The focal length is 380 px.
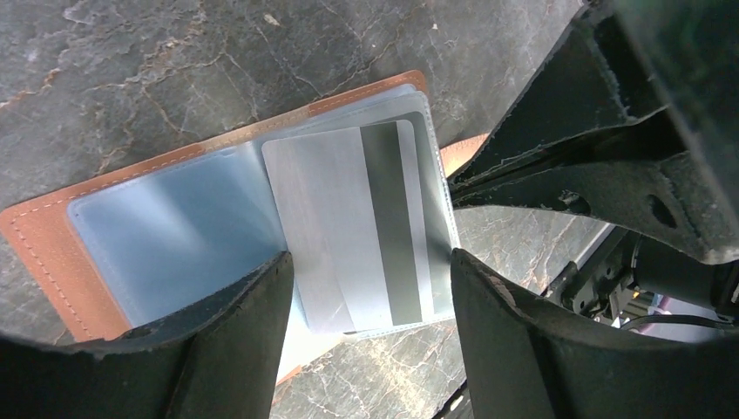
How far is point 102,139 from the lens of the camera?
0.12m

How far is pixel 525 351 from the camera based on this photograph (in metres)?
0.07

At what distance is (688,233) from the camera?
0.217 ft

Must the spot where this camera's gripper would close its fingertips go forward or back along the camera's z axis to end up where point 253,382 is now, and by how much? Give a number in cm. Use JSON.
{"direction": "back", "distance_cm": 5.2}

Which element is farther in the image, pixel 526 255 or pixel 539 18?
pixel 526 255

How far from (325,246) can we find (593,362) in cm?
11.0

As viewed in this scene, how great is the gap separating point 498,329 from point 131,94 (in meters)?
0.13

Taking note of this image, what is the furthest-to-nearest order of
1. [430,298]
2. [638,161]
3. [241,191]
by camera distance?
[430,298]
[241,191]
[638,161]

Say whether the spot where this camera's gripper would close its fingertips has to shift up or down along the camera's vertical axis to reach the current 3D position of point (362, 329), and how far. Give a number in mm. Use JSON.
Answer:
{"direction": "down", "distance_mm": 32}

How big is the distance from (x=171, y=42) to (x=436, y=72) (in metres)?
0.12

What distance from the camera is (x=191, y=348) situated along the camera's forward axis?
66mm

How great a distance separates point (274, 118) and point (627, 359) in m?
0.13

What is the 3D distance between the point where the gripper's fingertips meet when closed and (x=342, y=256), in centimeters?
1.1

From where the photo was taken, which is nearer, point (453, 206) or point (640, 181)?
point (640, 181)

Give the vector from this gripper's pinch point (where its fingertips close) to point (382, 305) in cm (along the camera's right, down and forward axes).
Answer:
(0.5, 2.1, 0.9)

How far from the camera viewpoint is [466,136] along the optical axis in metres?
0.20

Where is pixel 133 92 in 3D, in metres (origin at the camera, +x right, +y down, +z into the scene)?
(-0.077, -0.038, 0.119)

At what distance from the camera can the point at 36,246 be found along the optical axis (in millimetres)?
112

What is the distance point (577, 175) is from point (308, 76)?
104mm

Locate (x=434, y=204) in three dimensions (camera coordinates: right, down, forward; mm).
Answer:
(23, -2, 147)

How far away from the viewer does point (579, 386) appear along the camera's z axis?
55 millimetres

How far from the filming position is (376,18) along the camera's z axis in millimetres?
161

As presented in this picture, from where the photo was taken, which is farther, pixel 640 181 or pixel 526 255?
pixel 526 255

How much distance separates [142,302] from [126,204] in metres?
0.03

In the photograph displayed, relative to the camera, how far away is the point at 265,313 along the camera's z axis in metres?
0.11

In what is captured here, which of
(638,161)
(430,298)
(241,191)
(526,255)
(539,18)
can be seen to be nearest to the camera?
(638,161)

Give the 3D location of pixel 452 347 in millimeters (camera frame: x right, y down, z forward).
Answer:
(46, 82, 225)
